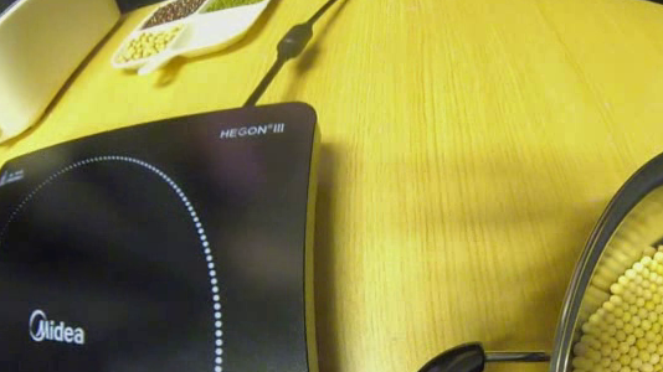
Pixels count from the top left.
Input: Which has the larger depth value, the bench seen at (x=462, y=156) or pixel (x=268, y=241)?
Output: the bench seen at (x=462, y=156)
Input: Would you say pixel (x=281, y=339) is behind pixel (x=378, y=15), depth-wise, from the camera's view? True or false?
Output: false
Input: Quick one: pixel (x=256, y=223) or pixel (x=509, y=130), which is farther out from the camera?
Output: pixel (x=509, y=130)
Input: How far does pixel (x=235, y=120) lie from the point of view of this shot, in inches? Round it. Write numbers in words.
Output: eight inches
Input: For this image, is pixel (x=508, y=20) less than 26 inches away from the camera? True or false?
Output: true
